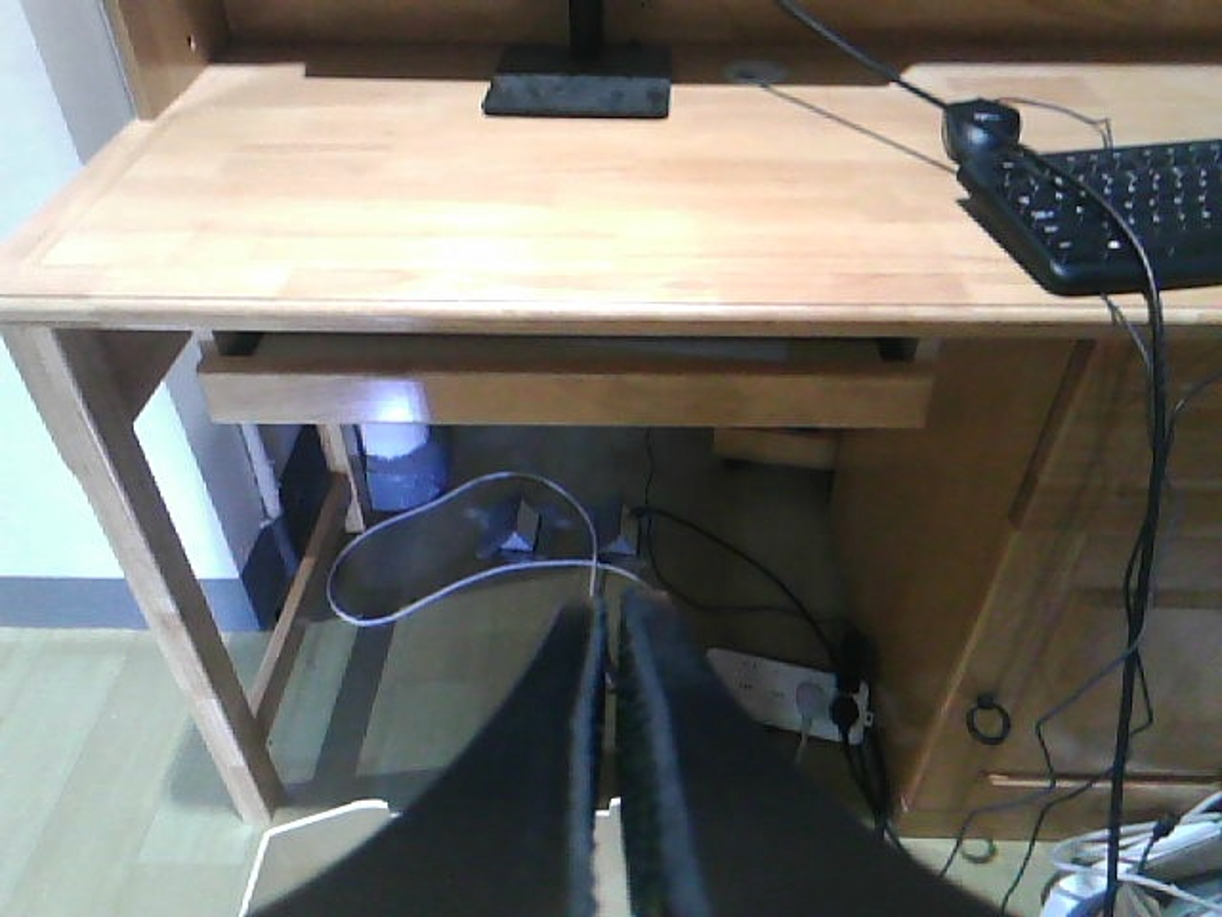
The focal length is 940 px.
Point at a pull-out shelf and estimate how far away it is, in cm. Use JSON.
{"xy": [564, 379], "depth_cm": 67.6}
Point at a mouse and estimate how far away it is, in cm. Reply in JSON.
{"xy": [980, 130], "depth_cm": 77.6}
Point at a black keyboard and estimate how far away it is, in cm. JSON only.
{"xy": [1127, 199], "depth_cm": 67.5}
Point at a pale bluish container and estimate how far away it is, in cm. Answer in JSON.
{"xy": [398, 447], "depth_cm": 148.9}
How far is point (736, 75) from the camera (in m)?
0.944
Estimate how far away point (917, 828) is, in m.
1.085
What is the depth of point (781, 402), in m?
0.689
